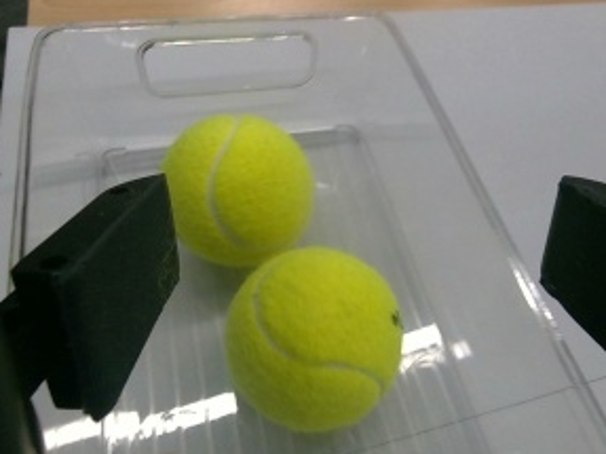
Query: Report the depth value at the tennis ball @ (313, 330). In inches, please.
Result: approx. 5.8 in
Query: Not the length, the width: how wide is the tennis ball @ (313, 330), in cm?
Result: approx. 6.1 cm
